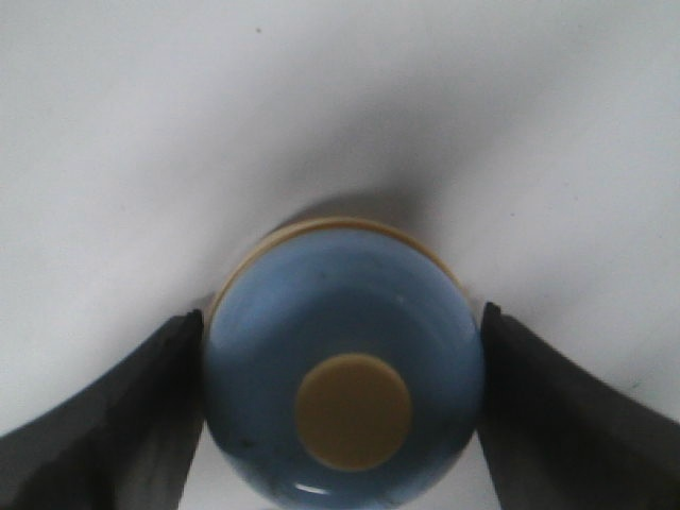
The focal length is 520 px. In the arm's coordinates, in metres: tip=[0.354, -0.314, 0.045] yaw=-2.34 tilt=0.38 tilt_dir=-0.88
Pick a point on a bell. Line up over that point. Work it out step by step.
Bell: at (319, 307)
Where the gripper would land: (338, 382)
Offset right in the picture ≈ -0.005 m
Offset up in the picture ≈ 0.020 m
Picture right, in the arm's axes = (cos(yaw), sin(yaw)) = (cos(-2.34), sin(-2.34)) = (-0.696, -0.718)
Picture up, in the arm's axes = (-sin(yaw), cos(yaw)) = (0.718, -0.696)
Move = offset right × picture right + offset up × picture up = -0.005 × (-0.696, -0.718) + 0.020 × (0.718, -0.696) = (0.018, -0.010) m
Target = tip + move = (0.354, -0.314) + (0.018, -0.010) = (0.372, -0.324) m
Length of the move = √(0.018² + (-0.010)²) = 0.021 m
Lined up to begin with (within 0.02 m)? 0.021 ≥ 0.02, so no
